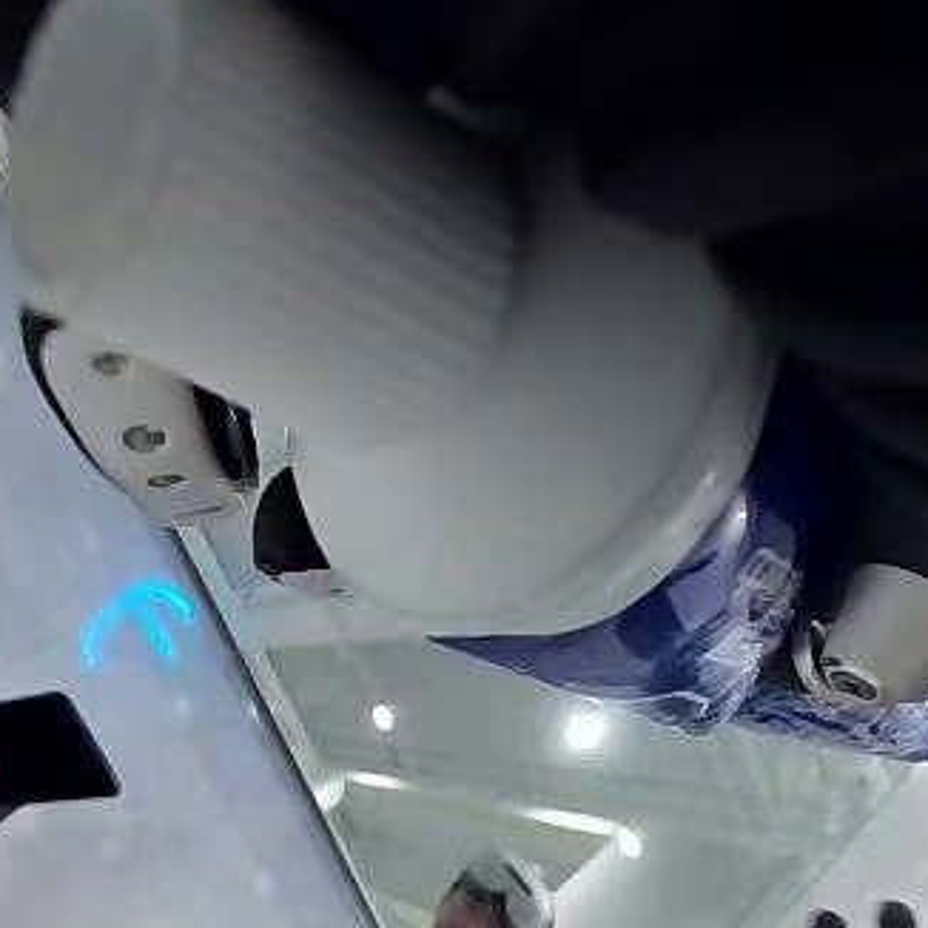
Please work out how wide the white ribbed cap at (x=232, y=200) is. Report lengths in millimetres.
24 mm
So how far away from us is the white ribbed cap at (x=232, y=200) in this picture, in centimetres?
5.3 cm
